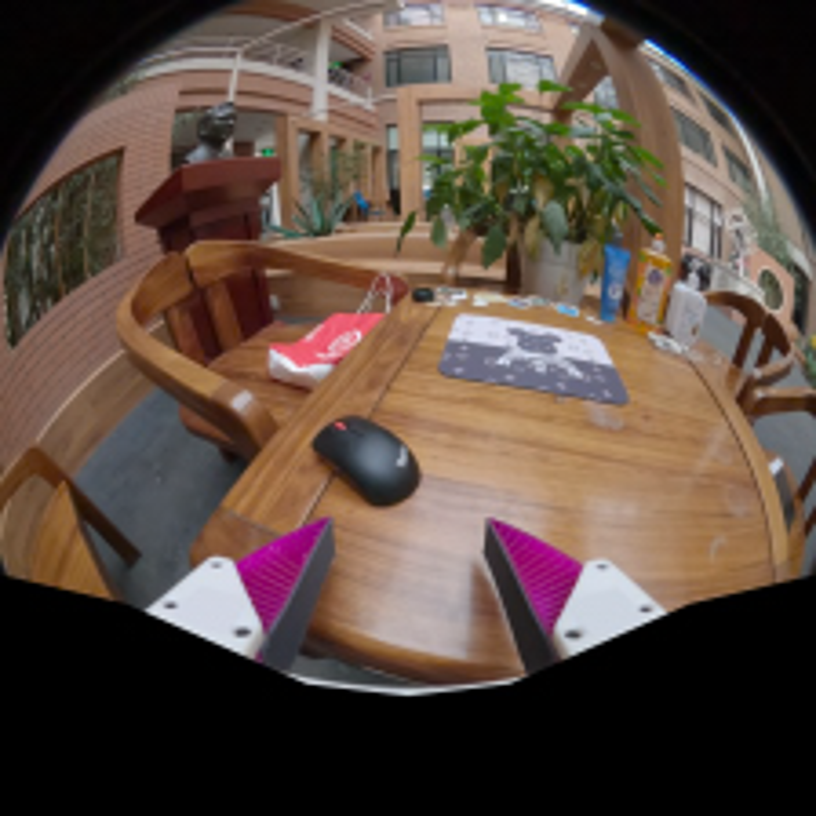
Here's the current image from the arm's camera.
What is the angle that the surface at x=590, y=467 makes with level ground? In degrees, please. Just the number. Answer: 0
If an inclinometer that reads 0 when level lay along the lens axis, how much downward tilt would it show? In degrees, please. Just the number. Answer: 39
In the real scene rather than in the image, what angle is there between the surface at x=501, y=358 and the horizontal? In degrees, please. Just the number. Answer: 1
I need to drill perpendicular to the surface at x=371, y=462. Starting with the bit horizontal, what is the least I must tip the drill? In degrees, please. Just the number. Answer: 72
